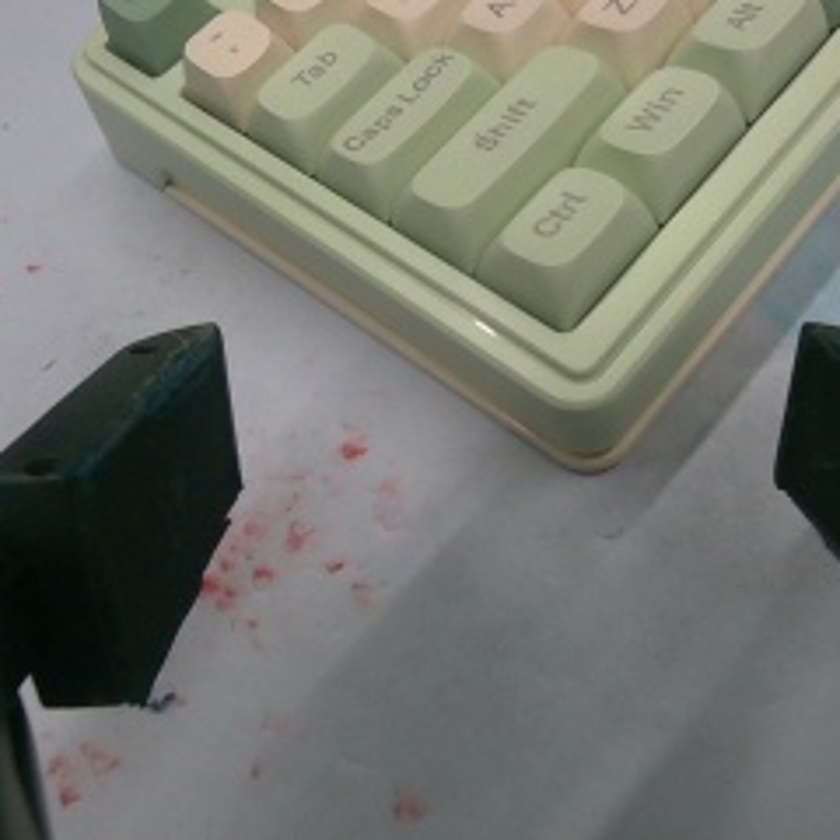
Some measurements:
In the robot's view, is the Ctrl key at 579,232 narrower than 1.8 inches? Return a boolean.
True
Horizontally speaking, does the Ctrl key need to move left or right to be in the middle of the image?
left
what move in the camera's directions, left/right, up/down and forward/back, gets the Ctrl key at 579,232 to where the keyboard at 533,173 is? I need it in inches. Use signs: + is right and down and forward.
[-0.2, -0.5, 0.4]
